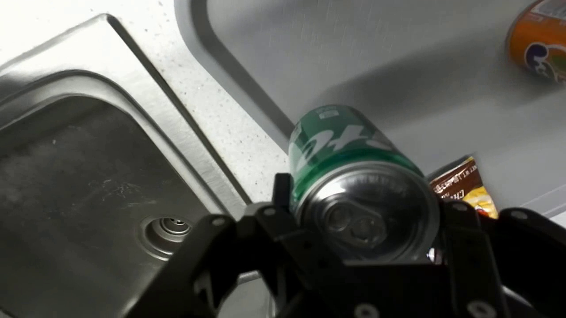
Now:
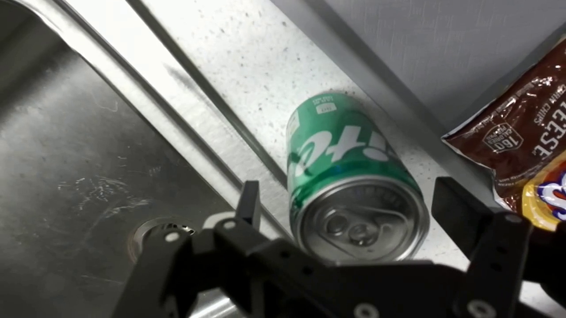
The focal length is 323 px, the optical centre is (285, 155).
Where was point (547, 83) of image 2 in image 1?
hidden
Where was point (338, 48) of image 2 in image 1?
hidden
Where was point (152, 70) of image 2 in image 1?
[192, 156]
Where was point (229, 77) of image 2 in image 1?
[239, 165]
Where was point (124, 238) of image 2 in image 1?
[132, 224]
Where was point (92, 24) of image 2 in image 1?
[161, 129]
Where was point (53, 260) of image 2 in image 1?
[73, 233]
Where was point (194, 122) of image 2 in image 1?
[213, 187]
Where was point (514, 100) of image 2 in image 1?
hidden
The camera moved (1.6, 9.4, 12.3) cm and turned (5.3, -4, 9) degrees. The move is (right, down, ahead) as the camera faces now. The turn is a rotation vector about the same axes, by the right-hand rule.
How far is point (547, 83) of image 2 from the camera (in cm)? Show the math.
Match in image 1: hidden, so can't triangulate
Depth by eye ~ 18.8 cm
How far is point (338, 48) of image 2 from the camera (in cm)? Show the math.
Match in image 1: hidden, so can't triangulate
Depth by eye ~ 18.0 cm
